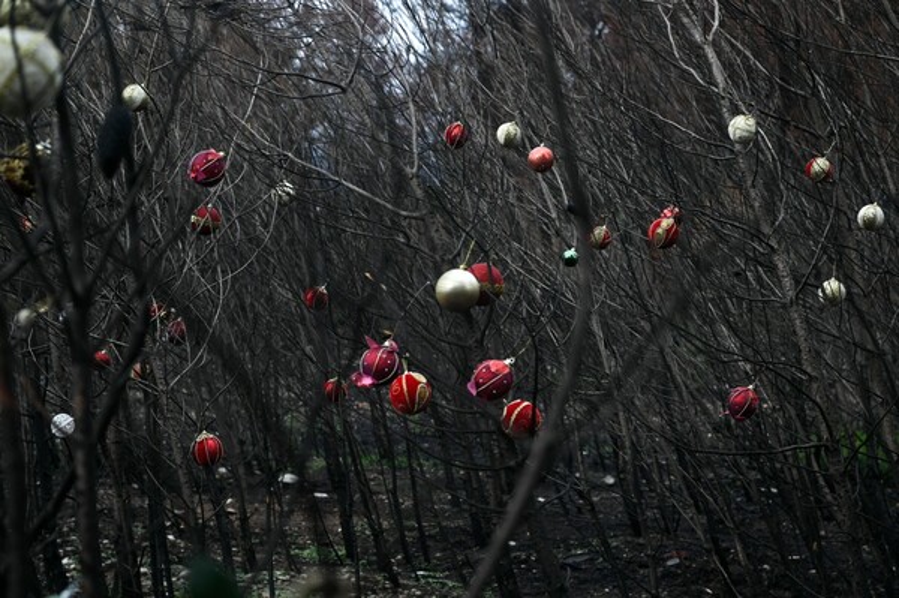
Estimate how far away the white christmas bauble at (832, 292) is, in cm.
424.2
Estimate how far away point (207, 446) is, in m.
4.738
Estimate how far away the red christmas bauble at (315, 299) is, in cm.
500.4
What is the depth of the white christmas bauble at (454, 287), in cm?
332.6
